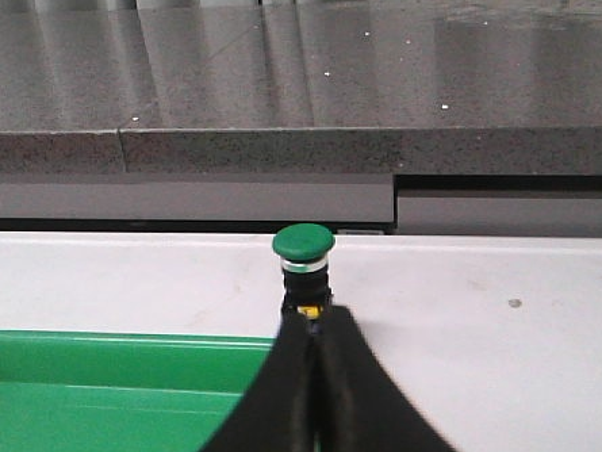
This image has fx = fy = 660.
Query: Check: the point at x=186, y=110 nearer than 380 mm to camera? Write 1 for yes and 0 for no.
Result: 0
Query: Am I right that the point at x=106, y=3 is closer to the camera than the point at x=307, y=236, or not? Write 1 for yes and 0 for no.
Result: 0
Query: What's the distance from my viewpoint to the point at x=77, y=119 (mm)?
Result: ~582 mm
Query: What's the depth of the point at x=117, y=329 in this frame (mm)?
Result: ~471 mm
